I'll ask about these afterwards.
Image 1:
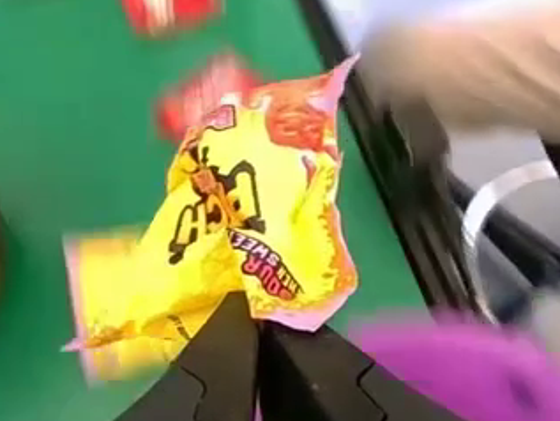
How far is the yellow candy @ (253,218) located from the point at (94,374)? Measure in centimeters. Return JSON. {"estimate_cm": 24.9}
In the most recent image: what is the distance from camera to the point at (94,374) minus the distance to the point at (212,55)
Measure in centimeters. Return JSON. {"estimate_cm": -12.8}
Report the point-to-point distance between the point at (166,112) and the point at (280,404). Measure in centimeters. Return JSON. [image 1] {"estimate_cm": 34.3}
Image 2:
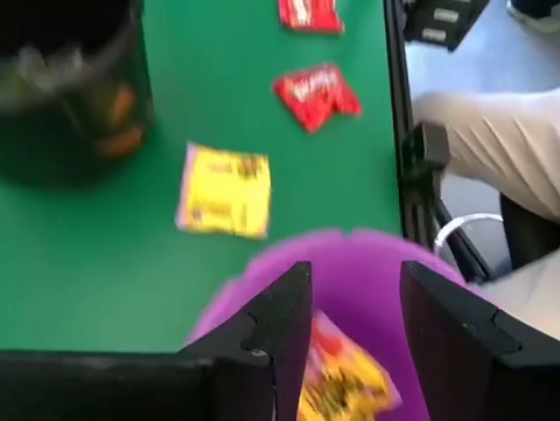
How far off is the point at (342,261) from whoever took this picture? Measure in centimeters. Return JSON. {"estimate_cm": 20.8}
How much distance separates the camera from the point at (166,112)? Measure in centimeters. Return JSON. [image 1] {"estimate_cm": 40.1}
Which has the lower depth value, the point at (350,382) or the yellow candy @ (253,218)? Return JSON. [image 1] {"estimate": "point at (350,382)"}
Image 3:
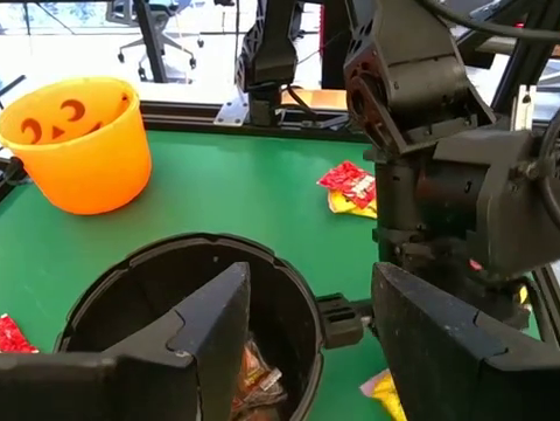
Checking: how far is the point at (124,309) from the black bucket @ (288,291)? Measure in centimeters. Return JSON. {"estimate_cm": 13.0}
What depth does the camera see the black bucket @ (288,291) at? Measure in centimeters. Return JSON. {"estimate_cm": 29.0}
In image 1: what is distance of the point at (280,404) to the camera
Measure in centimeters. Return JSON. {"estimate_cm": 8.2}
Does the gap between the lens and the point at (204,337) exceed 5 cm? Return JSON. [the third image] {"estimate": true}
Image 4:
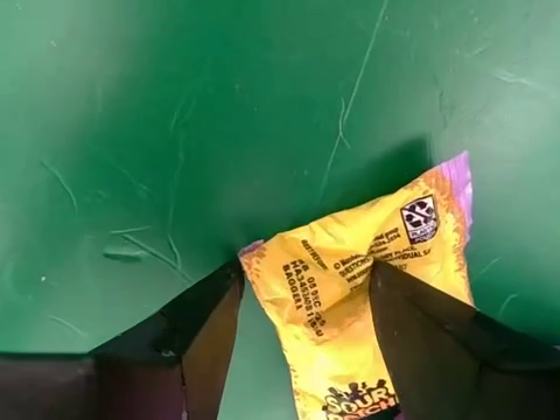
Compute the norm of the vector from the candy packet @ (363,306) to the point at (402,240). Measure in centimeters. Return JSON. {"estimate_cm": 2.1}
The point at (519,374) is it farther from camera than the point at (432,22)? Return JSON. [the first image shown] {"estimate": false}
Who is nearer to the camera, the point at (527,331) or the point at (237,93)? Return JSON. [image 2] {"estimate": "point at (527,331)"}
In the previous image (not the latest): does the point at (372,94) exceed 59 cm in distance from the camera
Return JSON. {"estimate": false}
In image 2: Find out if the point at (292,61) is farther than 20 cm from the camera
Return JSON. {"estimate": true}
